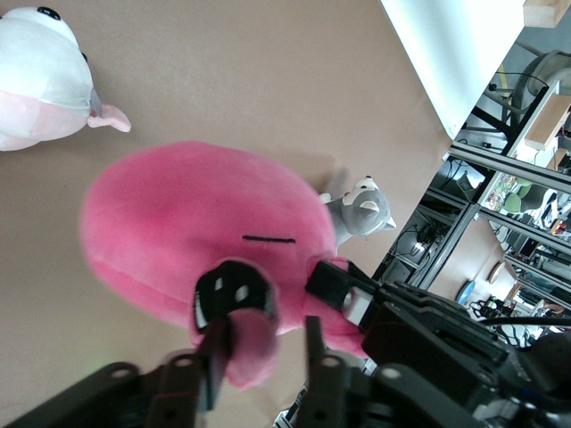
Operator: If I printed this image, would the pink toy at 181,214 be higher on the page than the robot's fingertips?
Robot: yes
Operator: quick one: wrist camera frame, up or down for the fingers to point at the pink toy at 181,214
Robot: up
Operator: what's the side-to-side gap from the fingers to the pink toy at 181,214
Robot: left by 6 centimeters
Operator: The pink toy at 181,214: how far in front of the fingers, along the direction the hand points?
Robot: 6 centimeters
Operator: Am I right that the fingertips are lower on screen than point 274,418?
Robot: no
